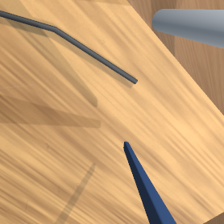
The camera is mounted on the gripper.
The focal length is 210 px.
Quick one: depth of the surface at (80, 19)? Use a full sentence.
The camera's distance to the surface at (80, 19) comes out to 118 mm.

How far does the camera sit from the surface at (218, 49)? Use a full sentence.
Relative to the camera, the surface at (218, 49) sits at a depth of 1042 mm.

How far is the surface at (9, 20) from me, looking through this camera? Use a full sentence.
In this image, the depth of the surface at (9, 20) is roughly 109 mm.

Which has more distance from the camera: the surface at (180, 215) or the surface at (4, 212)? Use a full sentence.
Comparing how far the surface at (4, 212) and the surface at (180, 215) are from the camera, the farther is the surface at (180, 215).

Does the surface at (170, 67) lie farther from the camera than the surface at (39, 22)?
Yes

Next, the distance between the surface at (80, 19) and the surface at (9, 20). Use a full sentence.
The distance of the surface at (80, 19) from the surface at (9, 20) is about 41 mm.

